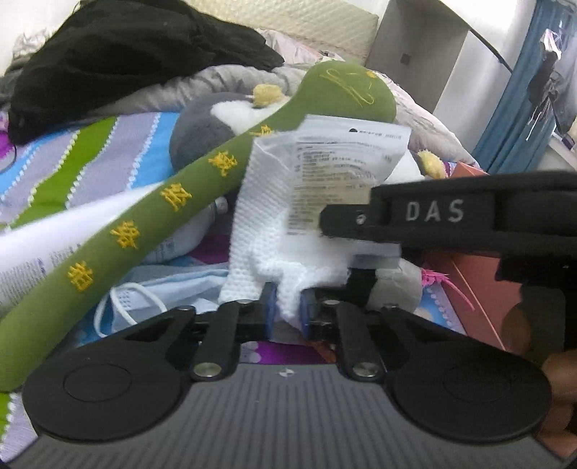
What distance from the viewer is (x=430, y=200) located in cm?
7.4

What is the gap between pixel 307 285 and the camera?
0.458 feet

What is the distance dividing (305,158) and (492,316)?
0.232 metres

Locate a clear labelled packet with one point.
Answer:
(325,202)

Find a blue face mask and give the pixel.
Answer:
[144, 292]

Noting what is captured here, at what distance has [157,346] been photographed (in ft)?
0.213

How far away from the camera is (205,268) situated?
0.177 metres

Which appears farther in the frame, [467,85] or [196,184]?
[467,85]

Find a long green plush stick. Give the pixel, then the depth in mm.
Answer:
(152, 231), 140 mm

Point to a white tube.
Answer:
(43, 249)

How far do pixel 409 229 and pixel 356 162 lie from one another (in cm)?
8.6

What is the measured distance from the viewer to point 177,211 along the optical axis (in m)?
0.148

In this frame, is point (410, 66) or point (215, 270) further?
point (410, 66)

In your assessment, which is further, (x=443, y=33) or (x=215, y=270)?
(x=443, y=33)

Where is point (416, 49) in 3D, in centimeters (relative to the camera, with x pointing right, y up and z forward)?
(99.8, 136.9, 159.1)

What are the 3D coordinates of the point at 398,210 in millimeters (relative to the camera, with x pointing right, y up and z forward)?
(37, 5, 85)

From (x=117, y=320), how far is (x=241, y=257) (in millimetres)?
86

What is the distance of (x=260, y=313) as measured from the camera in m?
0.098

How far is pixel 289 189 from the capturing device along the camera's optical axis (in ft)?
0.522

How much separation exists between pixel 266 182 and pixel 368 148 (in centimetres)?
6.7

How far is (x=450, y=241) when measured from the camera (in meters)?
0.065
